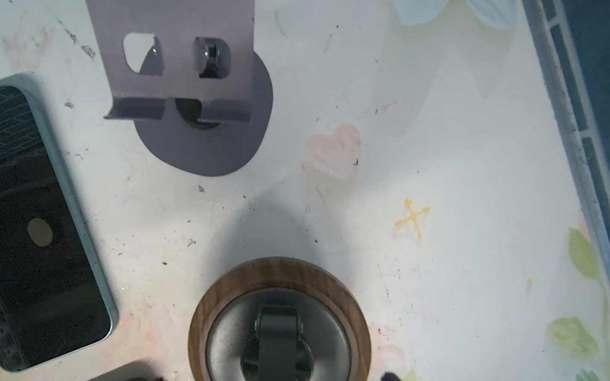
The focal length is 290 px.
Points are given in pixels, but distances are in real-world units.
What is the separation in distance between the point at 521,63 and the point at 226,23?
0.691 feet

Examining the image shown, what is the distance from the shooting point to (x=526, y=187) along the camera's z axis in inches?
8.84

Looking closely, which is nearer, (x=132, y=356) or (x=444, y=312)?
(x=132, y=356)

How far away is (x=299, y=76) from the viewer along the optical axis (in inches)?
7.74

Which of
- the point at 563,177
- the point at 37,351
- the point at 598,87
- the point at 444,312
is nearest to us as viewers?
the point at 37,351

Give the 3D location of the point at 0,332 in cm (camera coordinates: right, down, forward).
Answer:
(-17.8, 7.7, 14.4)

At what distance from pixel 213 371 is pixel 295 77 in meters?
0.165

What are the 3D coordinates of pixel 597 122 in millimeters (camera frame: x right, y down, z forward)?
(236, -50, 277)

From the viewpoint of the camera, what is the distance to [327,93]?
0.200 metres

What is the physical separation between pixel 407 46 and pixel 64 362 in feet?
0.950

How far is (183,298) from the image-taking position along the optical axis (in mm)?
172

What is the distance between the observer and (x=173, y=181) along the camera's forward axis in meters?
0.176

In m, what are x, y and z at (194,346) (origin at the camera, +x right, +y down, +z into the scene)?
(-0.051, 0.068, 0.125)

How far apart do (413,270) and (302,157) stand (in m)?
0.103

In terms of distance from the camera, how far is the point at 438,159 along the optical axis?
0.212m

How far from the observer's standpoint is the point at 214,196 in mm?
180

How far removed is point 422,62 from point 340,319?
6.63 inches

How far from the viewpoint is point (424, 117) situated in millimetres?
212

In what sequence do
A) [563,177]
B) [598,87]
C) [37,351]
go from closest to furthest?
[37,351] < [563,177] < [598,87]

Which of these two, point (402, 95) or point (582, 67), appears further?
point (582, 67)

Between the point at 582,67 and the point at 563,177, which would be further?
the point at 582,67

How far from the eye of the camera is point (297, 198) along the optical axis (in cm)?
19.1

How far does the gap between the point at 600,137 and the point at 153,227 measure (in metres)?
0.356
